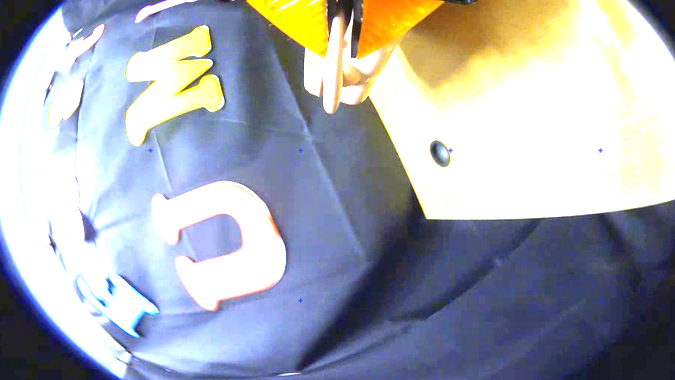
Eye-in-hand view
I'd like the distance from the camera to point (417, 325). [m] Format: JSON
{"answer_m": 0.426}

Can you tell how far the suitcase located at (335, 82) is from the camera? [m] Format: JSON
{"answer_m": 0.109}

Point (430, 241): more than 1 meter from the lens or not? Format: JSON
{"answer": false}

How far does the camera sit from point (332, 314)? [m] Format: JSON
{"answer_m": 0.460}

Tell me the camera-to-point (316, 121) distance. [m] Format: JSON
{"answer_m": 0.494}

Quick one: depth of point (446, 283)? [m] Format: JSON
{"answer_m": 0.488}

